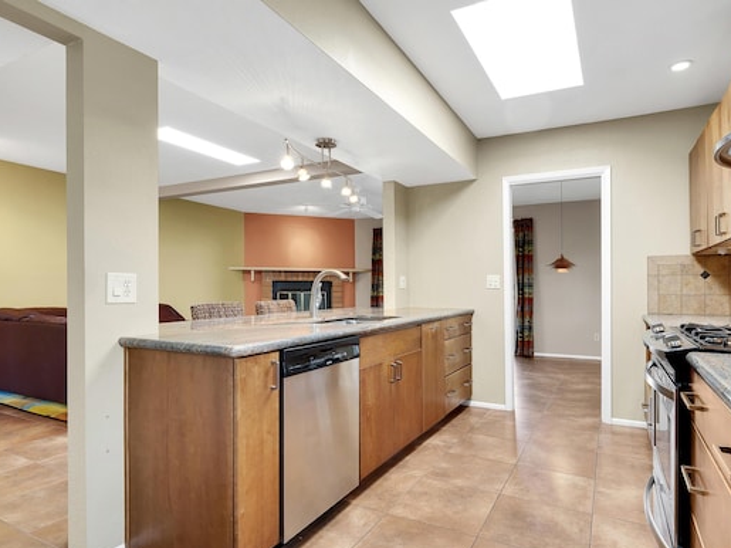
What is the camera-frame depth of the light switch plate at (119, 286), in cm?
171.5
